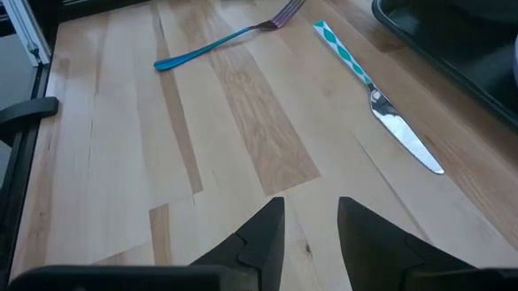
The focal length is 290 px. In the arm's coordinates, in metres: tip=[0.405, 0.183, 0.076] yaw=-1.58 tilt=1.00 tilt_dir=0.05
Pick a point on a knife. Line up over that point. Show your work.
Knife: pixel (384, 111)
Going straight down, the gripper lands at: (312, 271)
Error right in the picture ≈ 0.072 m
Error up in the picture ≈ 0.138 m
Picture right, in the arm's axes = (cos(yaw), sin(yaw)) = (cos(-1.58), sin(-1.58)) = (-0.009, -1.000)
Picture up, in the arm's axes = (-sin(yaw), cos(yaw)) = (1.000, -0.009)
Move = error right · picture right + error up · picture up = 0.072 · (-0.009, -1.000) + 0.138 · (1.000, -0.009) = (0.137, -0.073) m
Target = tip + move = (0.405, 0.183) + (0.137, -0.073) = (0.542, 0.110) m
Length of the move = √(0.137² + (-0.073)²) = 0.155 m
Lined up to begin with (within 0.02 m)? 0.155 ≥ 0.02, so no
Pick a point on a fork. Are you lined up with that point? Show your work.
Fork: pixel (164, 65)
Going straight down, the gripper lands at: (312, 271)
Error right in the picture ≈ -0.157 m
Error up in the picture ≈ 0.230 m
Picture right, in the arm's axes = (cos(yaw), sin(yaw)) = (cos(-1.58), sin(-1.58)) = (-0.009, -1.000)
Picture up, in the arm's axes = (-sin(yaw), cos(yaw)) = (1.000, -0.009)
Move = error right · picture right + error up · picture up = -0.157 · (-0.009, -1.000) + 0.230 · (1.000, -0.009) = (0.231, 0.155) m
Target = tip + move = (0.405, 0.183) + (0.231, 0.155) = (0.636, 0.338) m
Length of the move = √(0.231² + 0.155²) = 0.278 m
Lined up (within 0.02 m)? 0.278 ≥ 0.02, so no
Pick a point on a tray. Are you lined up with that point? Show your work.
Tray: pixel (465, 42)
Going straight down, the gripper lands at: (312, 271)
Error right in the picture ≈ 0.176 m
Error up in the picture ≈ 0.234 m
Picture right, in the arm's axes = (cos(yaw), sin(yaw)) = (cos(-1.58), sin(-1.58)) = (-0.009, -1.000)
Picture up, in the arm's axes = (-sin(yaw), cos(yaw)) = (1.000, -0.009)
Move = error right · picture right + error up · picture up = 0.176 · (-0.009, -1.000) + 0.234 · (1.000, -0.009) = (0.232, -0.178) m
Target = tip + move = (0.405, 0.183) + (0.232, -0.178) = (0.637, 0.005) m
Length of the move = √(0.232² + (-0.178)²) = 0.292 m
Lined up (within 0.02 m)? 0.292 ≥ 0.02, so no
